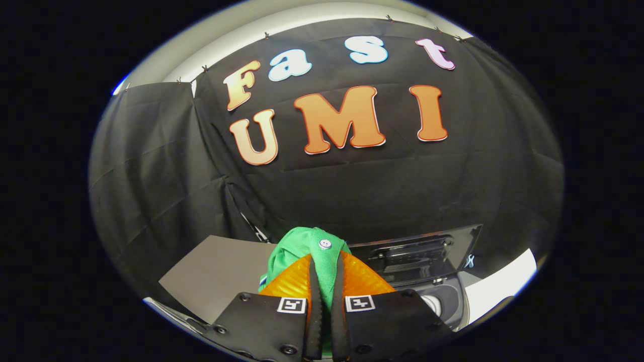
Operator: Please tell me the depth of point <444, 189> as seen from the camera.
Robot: around 659 mm
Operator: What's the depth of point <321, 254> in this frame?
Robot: around 127 mm
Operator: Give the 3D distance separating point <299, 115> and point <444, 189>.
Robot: around 811 mm
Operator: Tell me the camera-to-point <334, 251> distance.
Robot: around 135 mm
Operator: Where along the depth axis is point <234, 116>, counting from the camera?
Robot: around 787 mm
